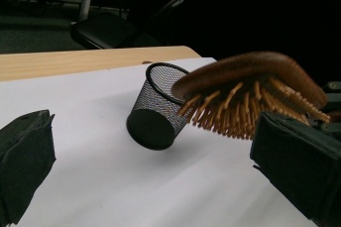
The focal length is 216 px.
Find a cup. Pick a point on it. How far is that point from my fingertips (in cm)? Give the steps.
Where the fingertips would meet: pixel (157, 122), depth ≈ 11.2 cm
Cup: pixel (157, 112), depth ≈ 28.2 cm
Forward = object depth − fingertip depth = 28.2 − 11.2 = 17.0 cm
Right of the fingertips ≈ 1.4 cm
Down from the fingertips ≈ -1.1 cm
Total distance = √(forward² + right² + down²) = √(17.0² + 1.4² + (-1.1)²) = 17.1 cm
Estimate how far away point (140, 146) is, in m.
0.32
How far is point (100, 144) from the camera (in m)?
0.30
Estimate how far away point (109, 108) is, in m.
0.35
